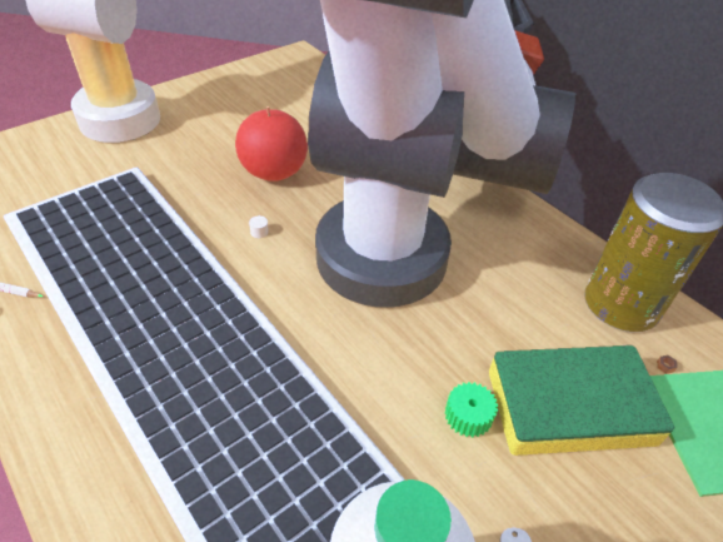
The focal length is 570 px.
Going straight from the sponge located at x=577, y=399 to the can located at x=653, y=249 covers 4.8 inches.
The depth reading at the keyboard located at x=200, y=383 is 16.3 inches.
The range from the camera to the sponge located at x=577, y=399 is 15.9 inches.
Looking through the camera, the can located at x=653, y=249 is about 16.3 inches away.
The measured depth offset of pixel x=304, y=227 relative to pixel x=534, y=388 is 5.9 inches.
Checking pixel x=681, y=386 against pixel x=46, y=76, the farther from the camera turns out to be pixel x=46, y=76.
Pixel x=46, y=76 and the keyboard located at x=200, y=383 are 100.3 inches apart.
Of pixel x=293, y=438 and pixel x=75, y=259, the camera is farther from pixel x=75, y=259.
